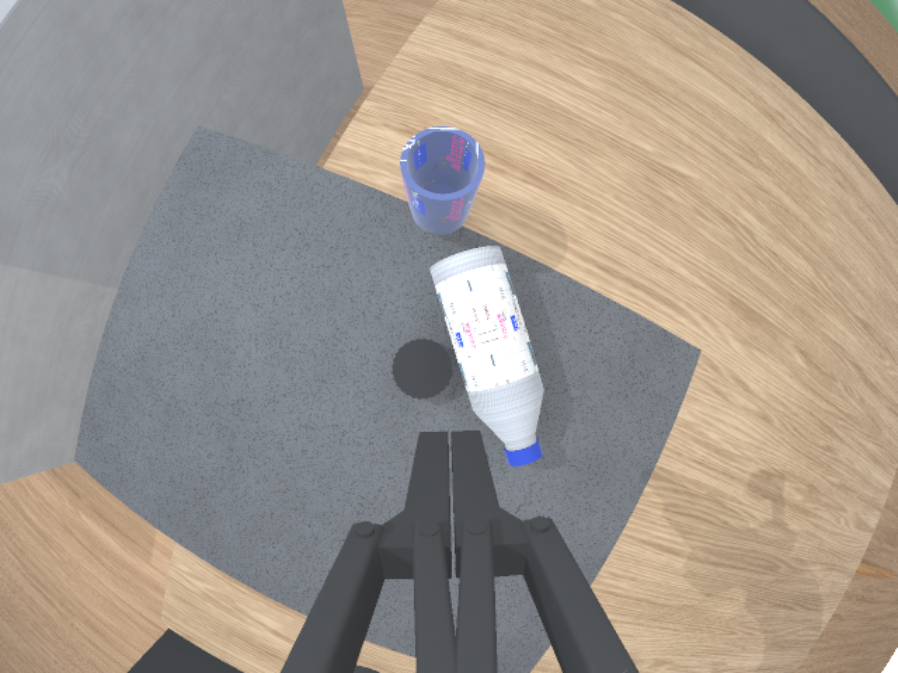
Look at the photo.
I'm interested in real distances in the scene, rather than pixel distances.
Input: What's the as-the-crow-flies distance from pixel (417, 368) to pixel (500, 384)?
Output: roughly 8 cm
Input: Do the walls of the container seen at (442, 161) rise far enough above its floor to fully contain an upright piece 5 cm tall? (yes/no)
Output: yes
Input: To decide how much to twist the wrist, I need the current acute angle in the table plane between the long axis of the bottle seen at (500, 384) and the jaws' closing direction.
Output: roughly 75°
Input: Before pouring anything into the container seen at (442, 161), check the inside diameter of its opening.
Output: roughly 5 cm
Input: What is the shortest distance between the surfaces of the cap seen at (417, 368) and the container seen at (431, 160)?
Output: roughly 9 cm
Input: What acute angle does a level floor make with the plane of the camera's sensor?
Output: roughly 3°
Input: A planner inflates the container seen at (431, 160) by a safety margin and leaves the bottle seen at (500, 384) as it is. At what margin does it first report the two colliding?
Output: roughly 3 cm
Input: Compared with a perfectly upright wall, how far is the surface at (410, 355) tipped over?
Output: roughly 90°
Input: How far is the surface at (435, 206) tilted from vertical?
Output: roughly 1°
